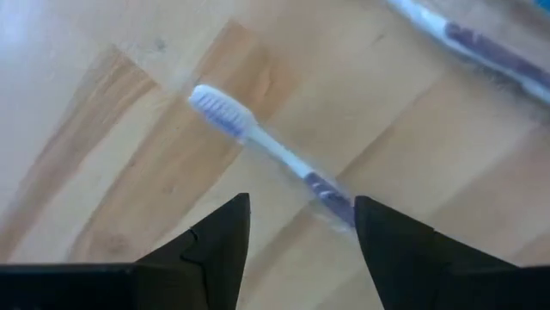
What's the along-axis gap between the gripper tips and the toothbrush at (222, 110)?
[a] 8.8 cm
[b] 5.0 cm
a
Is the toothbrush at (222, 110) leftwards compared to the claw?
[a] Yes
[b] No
a
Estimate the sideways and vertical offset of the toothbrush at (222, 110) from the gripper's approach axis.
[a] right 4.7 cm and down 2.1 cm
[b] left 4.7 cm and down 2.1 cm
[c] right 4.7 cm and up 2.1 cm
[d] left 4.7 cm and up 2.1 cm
d
